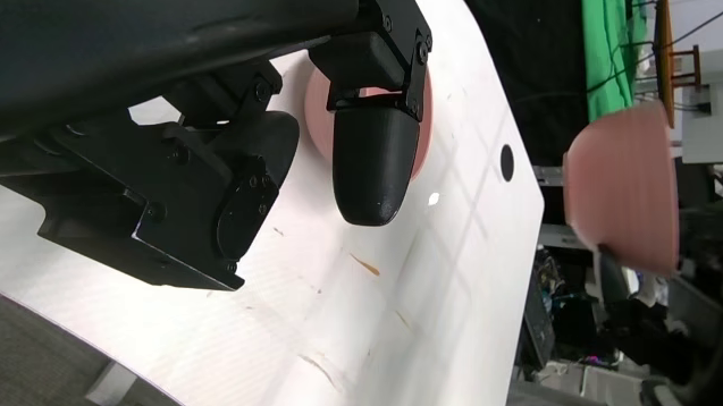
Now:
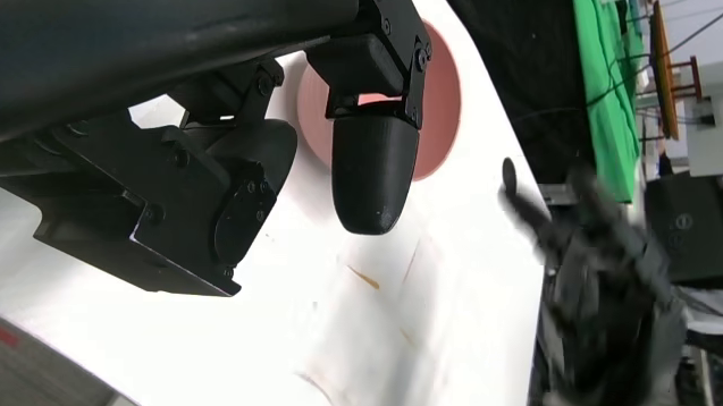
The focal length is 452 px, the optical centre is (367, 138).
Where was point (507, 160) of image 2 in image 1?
[506, 147]
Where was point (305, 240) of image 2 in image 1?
[311, 232]
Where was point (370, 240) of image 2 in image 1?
[371, 231]
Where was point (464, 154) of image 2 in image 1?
[465, 142]
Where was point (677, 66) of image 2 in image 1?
[679, 54]
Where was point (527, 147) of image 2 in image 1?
[524, 130]
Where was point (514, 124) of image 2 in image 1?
[514, 107]
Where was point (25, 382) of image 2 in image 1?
[32, 341]
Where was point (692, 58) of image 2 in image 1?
[695, 47]
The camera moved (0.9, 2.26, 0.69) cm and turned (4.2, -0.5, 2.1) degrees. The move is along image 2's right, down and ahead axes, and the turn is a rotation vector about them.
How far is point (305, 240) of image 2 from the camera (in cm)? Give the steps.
In image 1: (311, 232)
Lens distortion: small
Without the rotation = (311, 232) rotated by (-4.2, 0.5, -2.1) degrees = (318, 269)
Parallax in y = 269 − 240 = 29 px
Pixels from centre = 269 − 138 = 131 px
Depth = (focal length × move down − pixels from centre × move ahead) ÷ parallax = (452 × 2.26 − 131 × 0.69) ÷ 29 = (1021.52 − 90.39) ÷ 29 = 931.13 ÷ 29 = 32.1 cm
